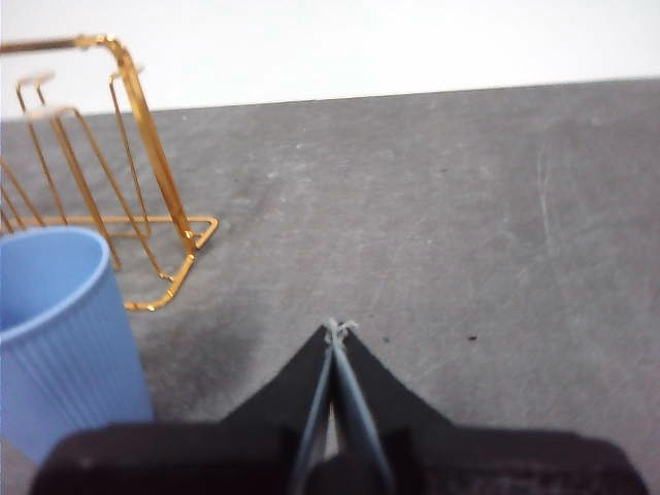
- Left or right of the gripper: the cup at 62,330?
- Should be left.
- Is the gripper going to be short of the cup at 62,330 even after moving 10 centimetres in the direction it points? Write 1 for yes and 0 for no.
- 0
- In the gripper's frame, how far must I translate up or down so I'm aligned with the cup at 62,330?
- Go 2.6 centimetres down.
